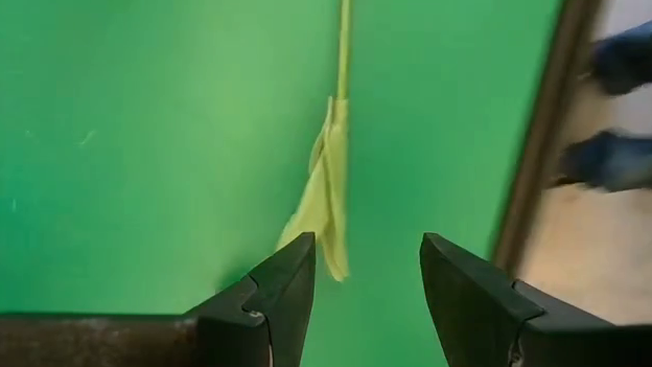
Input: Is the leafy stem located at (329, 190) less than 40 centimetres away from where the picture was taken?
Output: yes
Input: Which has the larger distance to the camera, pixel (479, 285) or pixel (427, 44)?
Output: pixel (427, 44)
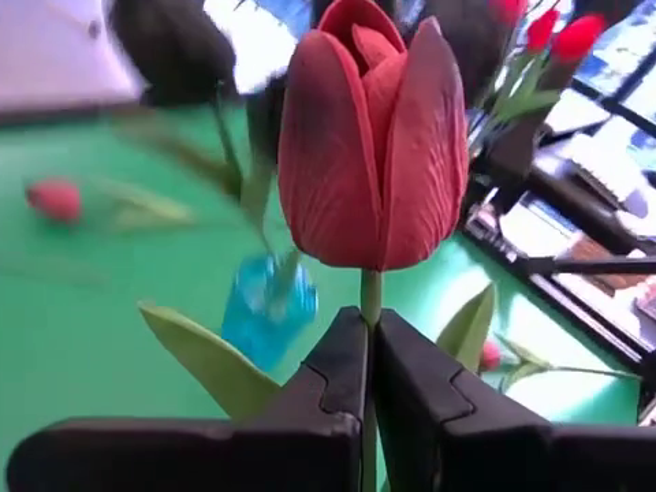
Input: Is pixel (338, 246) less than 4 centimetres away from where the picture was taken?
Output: no
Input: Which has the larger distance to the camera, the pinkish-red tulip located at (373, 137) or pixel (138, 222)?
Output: pixel (138, 222)
